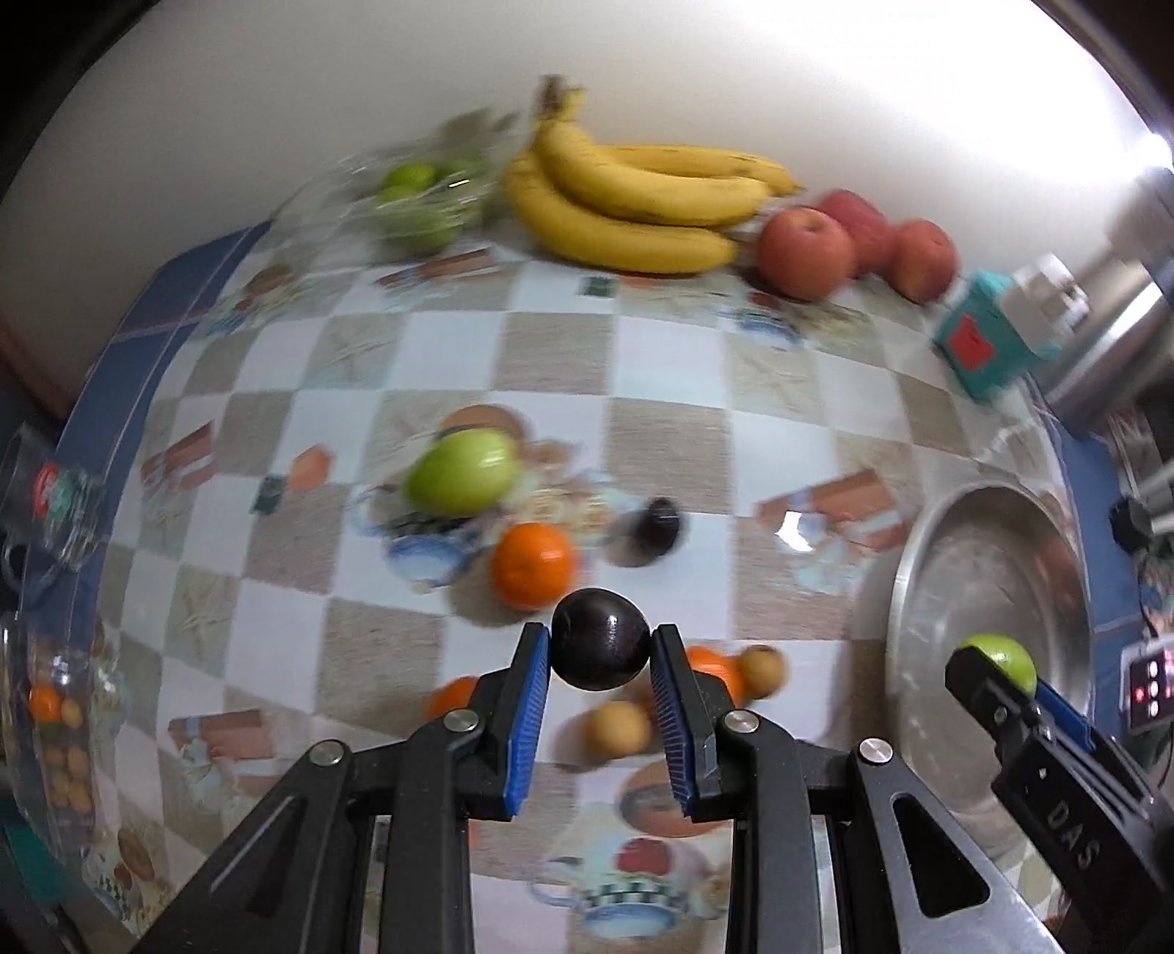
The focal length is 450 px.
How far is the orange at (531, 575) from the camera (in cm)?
18.9
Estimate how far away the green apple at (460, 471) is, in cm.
20.6
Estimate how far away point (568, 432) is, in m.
0.234
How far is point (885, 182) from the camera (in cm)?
27.2
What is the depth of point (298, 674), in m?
0.185
